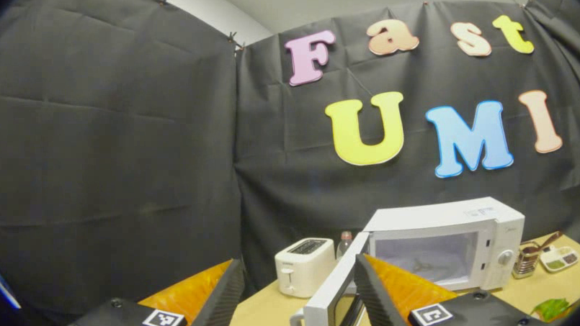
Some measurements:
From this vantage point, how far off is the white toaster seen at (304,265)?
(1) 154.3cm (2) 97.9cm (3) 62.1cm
(3) 62.1cm
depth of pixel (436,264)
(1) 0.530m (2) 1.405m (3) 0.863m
(1) 0.530m
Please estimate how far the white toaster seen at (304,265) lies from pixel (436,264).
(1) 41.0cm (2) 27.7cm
(1) 41.0cm
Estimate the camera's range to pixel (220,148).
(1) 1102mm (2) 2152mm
(1) 1102mm
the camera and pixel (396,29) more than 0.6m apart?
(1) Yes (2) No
(1) Yes
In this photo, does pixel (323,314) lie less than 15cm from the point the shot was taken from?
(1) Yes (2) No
(2) No
